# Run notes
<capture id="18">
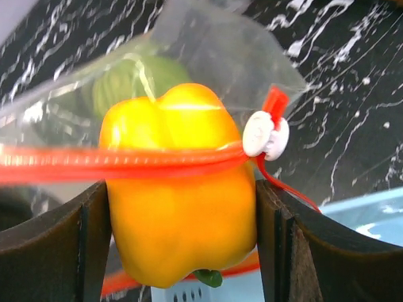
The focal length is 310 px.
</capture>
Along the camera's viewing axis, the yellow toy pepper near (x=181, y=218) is 0.11 m out.
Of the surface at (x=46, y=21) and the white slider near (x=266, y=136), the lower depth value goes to the white slider near (x=266, y=136).
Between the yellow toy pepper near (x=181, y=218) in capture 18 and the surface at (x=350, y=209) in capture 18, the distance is 0.13 m.
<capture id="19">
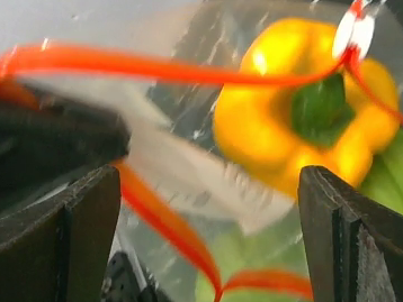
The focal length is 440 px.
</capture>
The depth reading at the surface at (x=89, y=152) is 0.15 m.
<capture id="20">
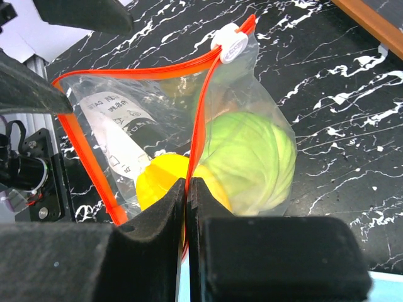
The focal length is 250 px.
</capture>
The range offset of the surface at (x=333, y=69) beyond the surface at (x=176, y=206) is 0.24 m.
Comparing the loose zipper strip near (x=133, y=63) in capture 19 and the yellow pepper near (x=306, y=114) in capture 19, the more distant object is the yellow pepper.
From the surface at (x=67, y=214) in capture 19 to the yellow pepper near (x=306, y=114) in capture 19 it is 0.11 m.
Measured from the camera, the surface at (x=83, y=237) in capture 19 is 0.11 m away.
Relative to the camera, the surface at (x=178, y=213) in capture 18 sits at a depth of 0.11 m.
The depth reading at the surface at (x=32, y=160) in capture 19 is 0.15 m.
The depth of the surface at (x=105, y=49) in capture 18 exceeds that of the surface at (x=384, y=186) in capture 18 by 0.16 m.
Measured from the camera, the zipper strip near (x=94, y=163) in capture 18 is 0.10 m away.
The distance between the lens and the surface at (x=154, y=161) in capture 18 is 0.11 m.
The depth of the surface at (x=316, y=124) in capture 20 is 0.33 m.
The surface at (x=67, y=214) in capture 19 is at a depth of 0.10 m.
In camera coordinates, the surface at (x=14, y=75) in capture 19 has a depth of 0.14 m.
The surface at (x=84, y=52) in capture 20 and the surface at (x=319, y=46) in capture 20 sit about 0.47 m from each other.
